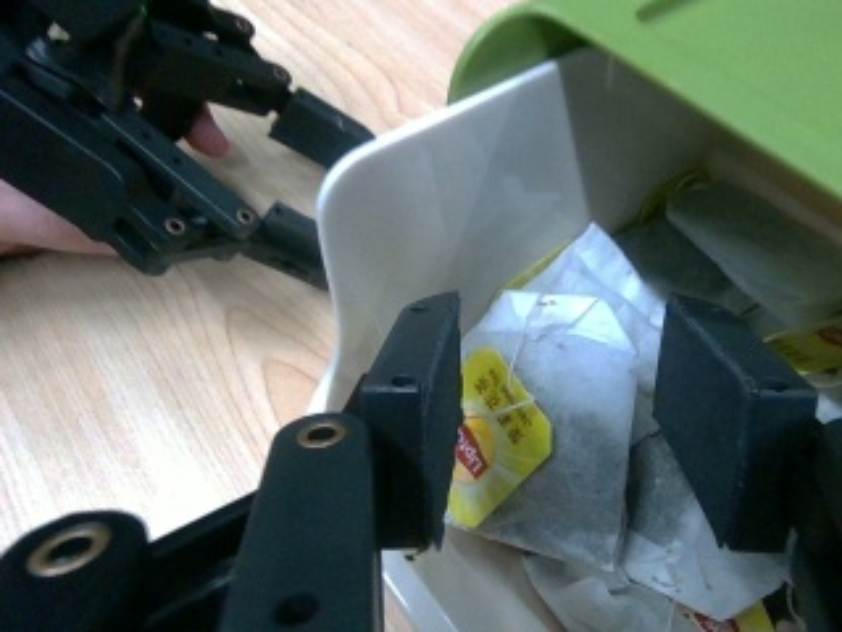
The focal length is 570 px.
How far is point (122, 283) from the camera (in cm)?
21.1
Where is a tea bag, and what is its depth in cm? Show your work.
Pixel: (556, 335)
Opposite edges: (549, 296), (549, 554)
Size in the image = 554 - 296 = 258 px
Actual size ~ 5.3 cm
Distance from the camera = focal length * actual size / size in the image = 570 * 5.3 / 258 = 11.7 cm
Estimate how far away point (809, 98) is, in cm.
9.0
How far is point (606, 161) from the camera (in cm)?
13.8
